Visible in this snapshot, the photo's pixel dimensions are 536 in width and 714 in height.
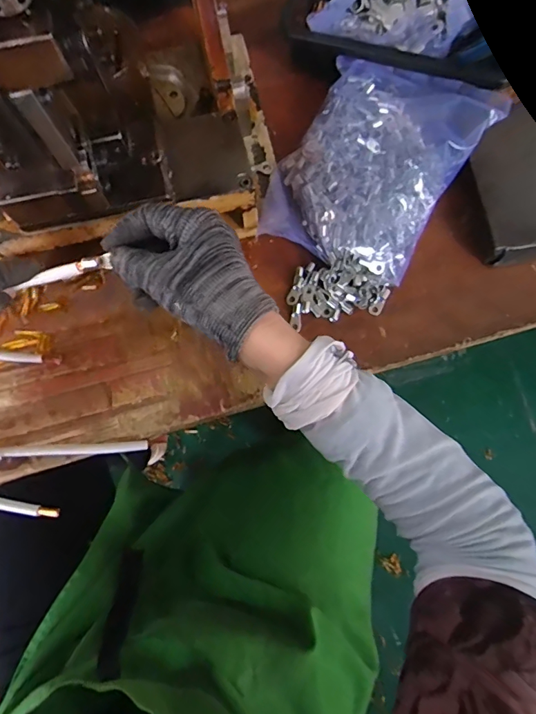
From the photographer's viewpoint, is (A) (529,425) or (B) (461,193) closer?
(B) (461,193)

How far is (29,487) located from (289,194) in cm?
46.8

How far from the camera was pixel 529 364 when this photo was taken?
1.085 m

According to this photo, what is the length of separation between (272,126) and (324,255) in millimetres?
175

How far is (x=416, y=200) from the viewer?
1.469 feet

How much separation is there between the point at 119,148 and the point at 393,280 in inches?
10.99

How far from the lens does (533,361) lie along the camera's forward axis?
3.586 feet

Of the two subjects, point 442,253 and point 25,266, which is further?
point 442,253

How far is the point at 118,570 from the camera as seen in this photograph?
0.518 m

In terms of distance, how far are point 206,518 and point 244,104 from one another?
520 millimetres

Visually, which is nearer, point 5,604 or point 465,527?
point 465,527

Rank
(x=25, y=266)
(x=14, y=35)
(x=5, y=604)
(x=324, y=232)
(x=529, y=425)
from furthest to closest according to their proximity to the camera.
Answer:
(x=529, y=425) → (x=5, y=604) → (x=324, y=232) → (x=25, y=266) → (x=14, y=35)

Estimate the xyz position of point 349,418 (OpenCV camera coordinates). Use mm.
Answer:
(51, 39, 282)

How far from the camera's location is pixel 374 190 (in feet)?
1.444

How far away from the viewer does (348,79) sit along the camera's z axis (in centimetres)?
47.8

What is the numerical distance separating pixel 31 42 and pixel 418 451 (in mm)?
317

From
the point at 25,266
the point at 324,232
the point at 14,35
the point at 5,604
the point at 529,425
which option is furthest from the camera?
the point at 529,425

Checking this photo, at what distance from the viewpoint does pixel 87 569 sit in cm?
50.4

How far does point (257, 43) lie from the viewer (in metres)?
0.532

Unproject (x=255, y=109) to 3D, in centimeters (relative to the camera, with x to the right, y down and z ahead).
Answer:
(-1.4, -27.0, 49.1)

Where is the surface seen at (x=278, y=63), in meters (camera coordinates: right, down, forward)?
(0.012, -0.339, 0.521)

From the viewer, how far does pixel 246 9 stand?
1.788 feet

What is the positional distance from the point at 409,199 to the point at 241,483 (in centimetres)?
43.8
